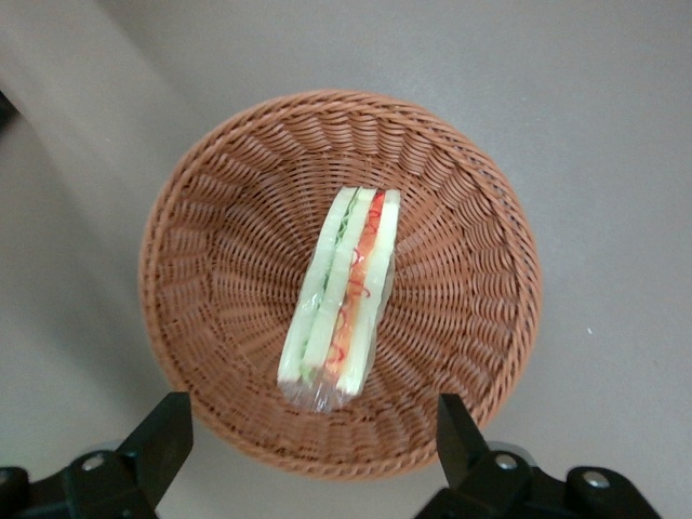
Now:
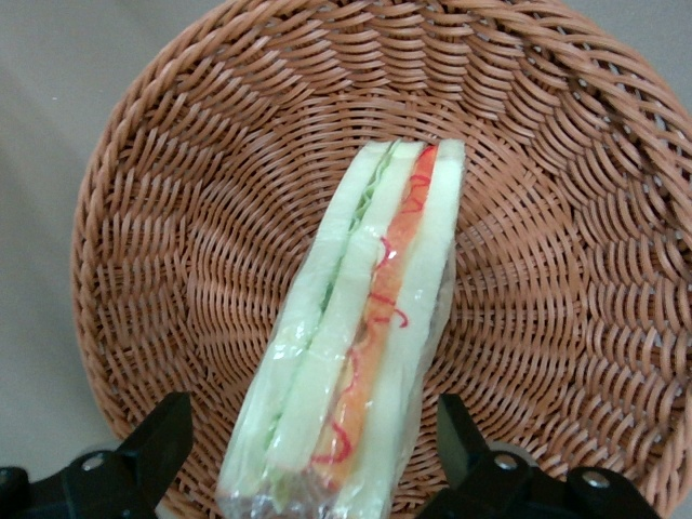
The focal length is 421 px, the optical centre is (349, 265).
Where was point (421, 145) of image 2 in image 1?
[374, 191]
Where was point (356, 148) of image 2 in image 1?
[334, 189]
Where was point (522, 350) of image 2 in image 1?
[435, 314]
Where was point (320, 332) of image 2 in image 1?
[324, 300]
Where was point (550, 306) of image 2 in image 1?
[450, 287]
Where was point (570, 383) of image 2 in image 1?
[463, 334]
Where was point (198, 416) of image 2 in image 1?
[221, 367]
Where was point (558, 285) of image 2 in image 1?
[455, 275]
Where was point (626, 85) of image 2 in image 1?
[483, 171]
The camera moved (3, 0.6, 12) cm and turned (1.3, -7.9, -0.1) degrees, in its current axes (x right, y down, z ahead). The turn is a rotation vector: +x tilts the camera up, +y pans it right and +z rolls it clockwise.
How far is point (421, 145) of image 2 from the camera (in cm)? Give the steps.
Same point in image 1: (374, 191)
Lens distortion: small
Without the rotation = (374, 191) rotated by (-1.3, 7.9, 0.1) degrees = (433, 200)
Disparity in y = 200 - 145 = 55 px
Pixels from centre = 200 - 265 = -65 px
Depth = (focal length * move down - pixels from centre * move ahead) / disparity = (421 * 0.6 - (-65) * 12) / 55 = (252.6 - (-780)) / 55 = 1032.6 / 55 = 18.8 cm
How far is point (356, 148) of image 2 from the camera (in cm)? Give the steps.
Same point in image 1: (334, 189)
Lens distortion: small
Without the rotation = (334, 189) rotated by (-1.3, 7.9, 0.1) degrees = (392, 199)
Disparity in y = 199 - 148 = 51 px
Pixels from centre = 199 - 265 = -66 px
Depth = (focal length * move down - pixels from centre * move ahead) / disparity = (421 * 0.6 - (-66) * 12) / 51 = (252.6 - (-792)) / 51 = 1044.6 / 51 = 20.5 cm
